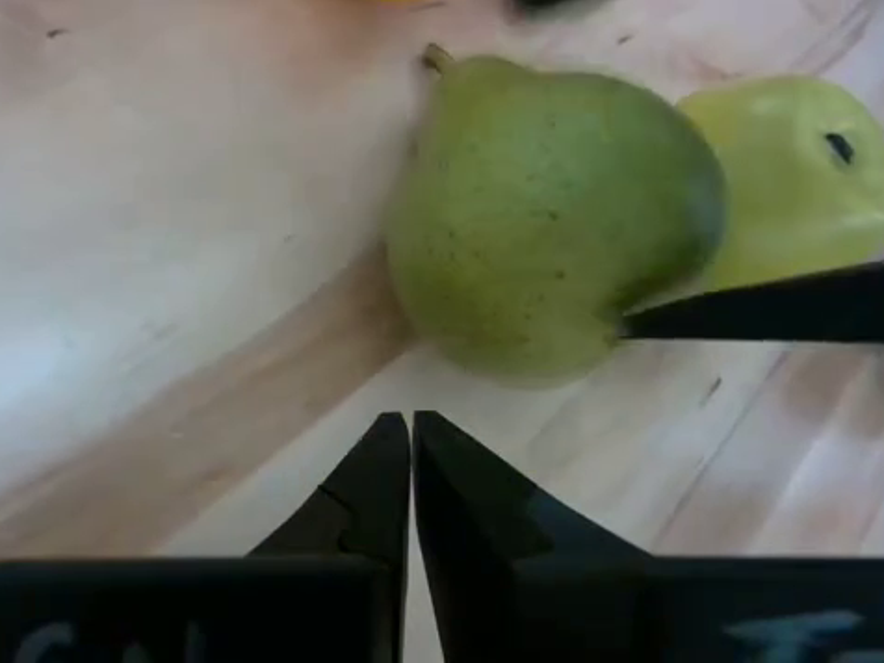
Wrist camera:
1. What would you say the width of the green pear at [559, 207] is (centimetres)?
7.0 cm
